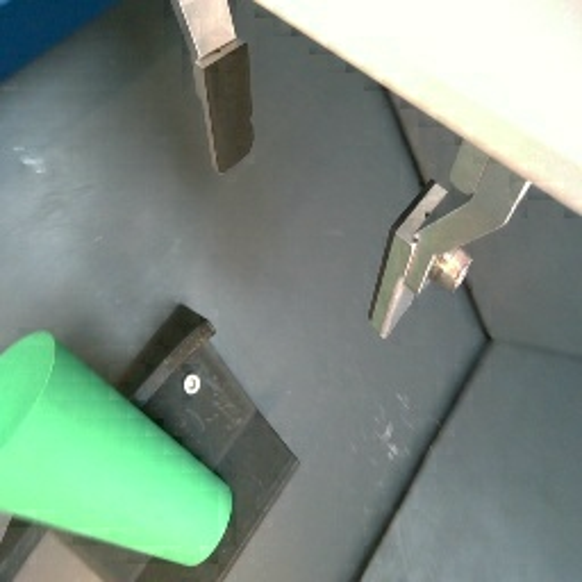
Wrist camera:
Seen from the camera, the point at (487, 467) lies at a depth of 0.312 metres.
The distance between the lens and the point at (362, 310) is 0.294 metres.
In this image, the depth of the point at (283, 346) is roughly 0.265 metres.
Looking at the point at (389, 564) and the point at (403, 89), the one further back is the point at (389, 564).
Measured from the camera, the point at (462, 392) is 0.348 metres away.
